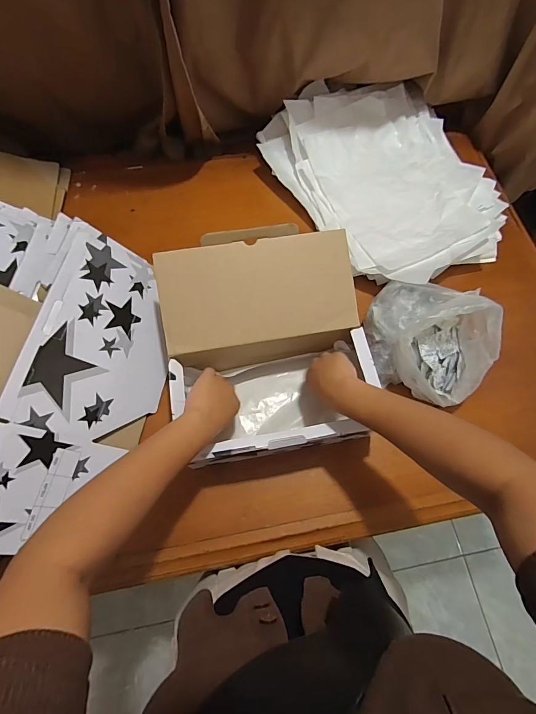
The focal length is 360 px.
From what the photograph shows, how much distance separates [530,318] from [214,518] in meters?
0.64

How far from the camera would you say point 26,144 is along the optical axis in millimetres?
778

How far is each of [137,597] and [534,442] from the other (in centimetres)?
110.0

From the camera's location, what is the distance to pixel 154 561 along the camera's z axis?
0.49 m

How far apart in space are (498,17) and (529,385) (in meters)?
0.64

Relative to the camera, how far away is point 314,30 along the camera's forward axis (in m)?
0.58

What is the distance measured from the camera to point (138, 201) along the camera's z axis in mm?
726

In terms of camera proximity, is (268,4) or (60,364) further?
(268,4)

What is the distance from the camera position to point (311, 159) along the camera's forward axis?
0.70 m

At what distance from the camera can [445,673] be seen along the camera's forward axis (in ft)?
0.68

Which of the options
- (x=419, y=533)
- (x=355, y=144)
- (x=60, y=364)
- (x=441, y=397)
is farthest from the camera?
(x=419, y=533)

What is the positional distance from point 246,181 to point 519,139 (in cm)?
55.7

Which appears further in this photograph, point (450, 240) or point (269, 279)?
point (450, 240)

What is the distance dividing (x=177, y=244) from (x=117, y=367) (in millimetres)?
293

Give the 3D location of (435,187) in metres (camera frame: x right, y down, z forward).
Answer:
(0.327, -0.332, 0.699)

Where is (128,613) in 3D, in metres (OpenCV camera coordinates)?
(-0.397, 0.731, 1.016)

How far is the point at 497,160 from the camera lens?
2.547ft

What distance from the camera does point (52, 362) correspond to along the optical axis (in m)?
0.46

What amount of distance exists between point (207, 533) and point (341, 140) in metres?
0.77

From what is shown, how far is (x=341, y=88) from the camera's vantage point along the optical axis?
76.0cm

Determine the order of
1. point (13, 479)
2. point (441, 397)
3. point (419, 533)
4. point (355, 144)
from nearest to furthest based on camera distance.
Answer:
1. point (13, 479)
2. point (441, 397)
3. point (355, 144)
4. point (419, 533)

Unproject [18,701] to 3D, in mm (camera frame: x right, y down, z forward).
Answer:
(-126, 174, 180)
